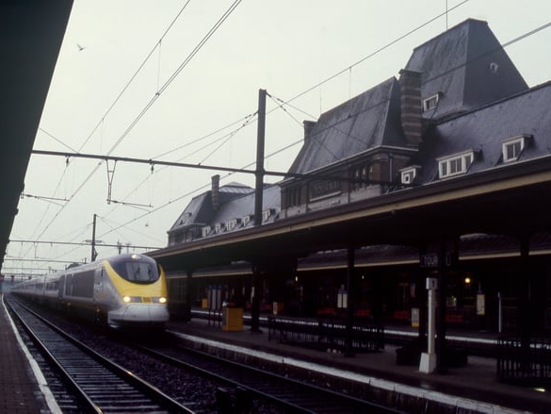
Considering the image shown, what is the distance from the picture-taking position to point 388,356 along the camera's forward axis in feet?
51.6

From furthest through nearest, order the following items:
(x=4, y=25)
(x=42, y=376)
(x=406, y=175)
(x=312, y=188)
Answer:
(x=312, y=188), (x=406, y=175), (x=42, y=376), (x=4, y=25)

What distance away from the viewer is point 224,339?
2019 centimetres

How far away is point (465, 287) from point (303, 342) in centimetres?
1314

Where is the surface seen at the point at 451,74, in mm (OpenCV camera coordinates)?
(11341, -8492, 43326)

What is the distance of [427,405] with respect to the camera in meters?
10.4

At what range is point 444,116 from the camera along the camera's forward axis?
41596 millimetres

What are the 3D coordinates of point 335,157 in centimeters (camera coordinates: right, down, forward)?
(389, -323, 4339)

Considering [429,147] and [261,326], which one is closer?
[261,326]

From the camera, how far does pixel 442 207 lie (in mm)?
11402

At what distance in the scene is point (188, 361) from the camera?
55.5 ft

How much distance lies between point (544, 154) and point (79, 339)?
66.2 feet

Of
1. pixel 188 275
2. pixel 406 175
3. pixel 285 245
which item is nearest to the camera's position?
pixel 285 245

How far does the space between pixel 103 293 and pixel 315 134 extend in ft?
96.7

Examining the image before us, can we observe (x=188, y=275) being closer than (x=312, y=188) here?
Yes

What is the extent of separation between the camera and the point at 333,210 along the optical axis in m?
14.1

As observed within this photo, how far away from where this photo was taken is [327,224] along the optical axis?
14749 mm

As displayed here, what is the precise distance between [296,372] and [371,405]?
15.1 ft

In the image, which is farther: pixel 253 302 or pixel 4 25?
pixel 253 302

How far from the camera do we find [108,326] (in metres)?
21.8

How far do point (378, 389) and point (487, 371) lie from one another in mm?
3044

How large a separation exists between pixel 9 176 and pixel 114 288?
934 centimetres

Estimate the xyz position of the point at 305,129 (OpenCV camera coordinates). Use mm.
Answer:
(2329, -5971, 51875)
